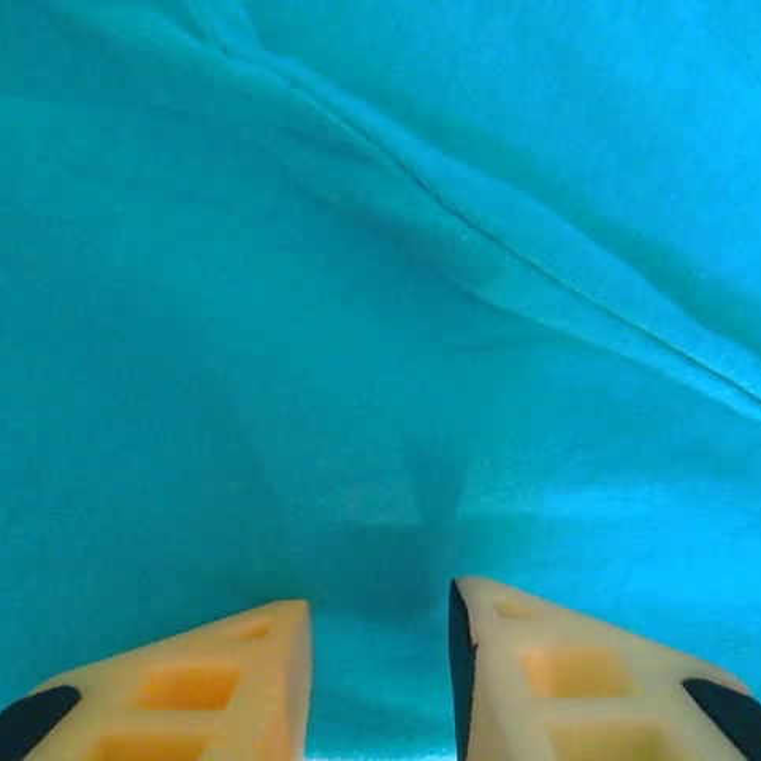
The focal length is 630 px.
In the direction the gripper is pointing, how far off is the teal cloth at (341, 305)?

1.2 centimeters

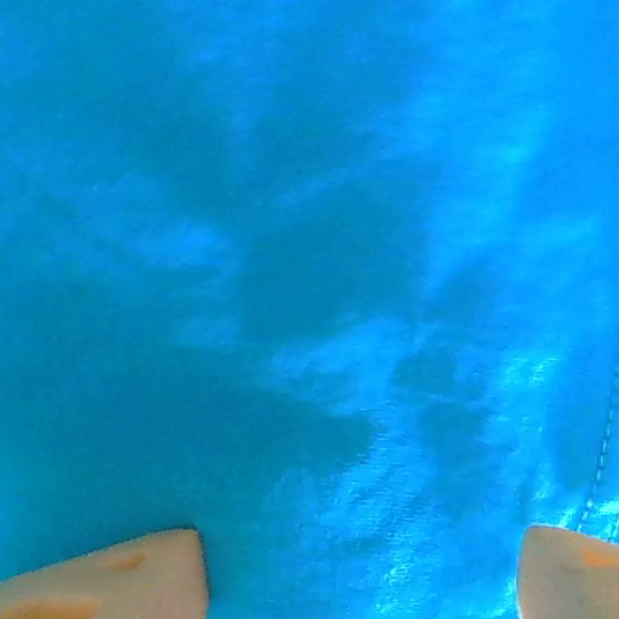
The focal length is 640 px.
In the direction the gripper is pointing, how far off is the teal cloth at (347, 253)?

1.4 centimeters

